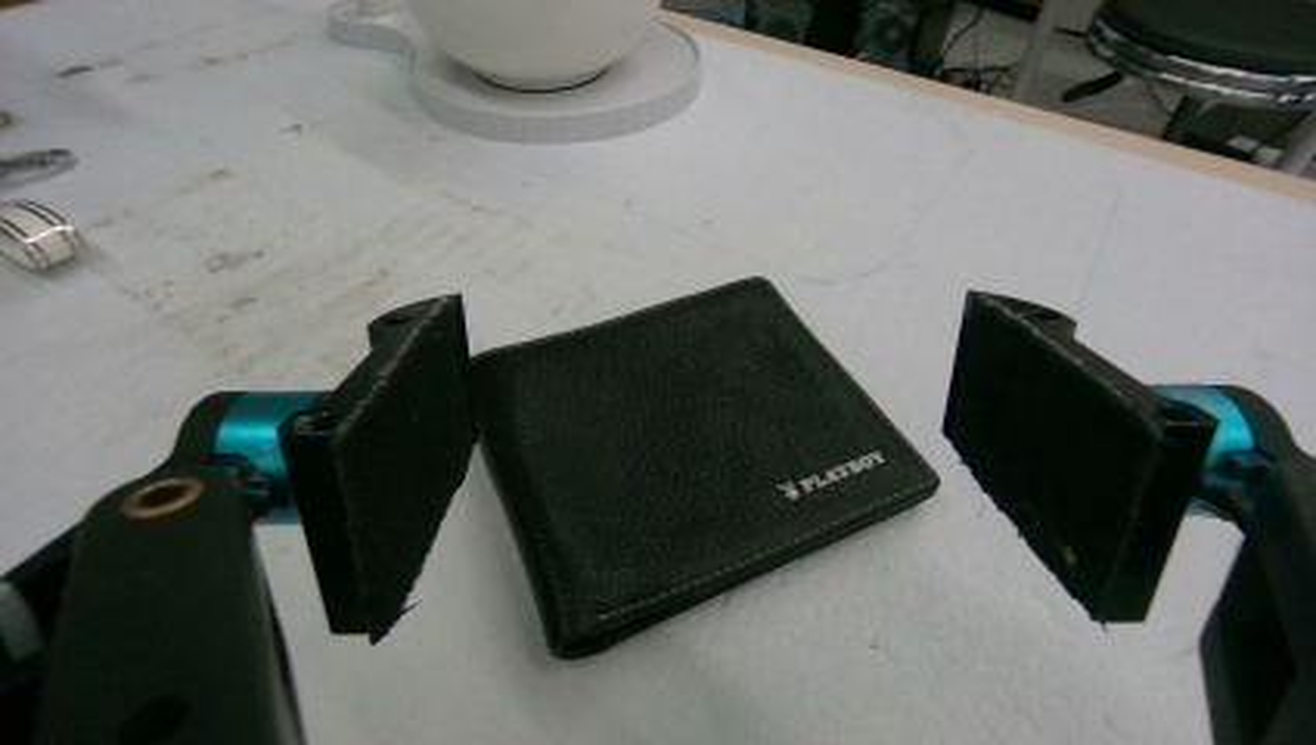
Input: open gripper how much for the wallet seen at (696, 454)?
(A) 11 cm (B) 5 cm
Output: A
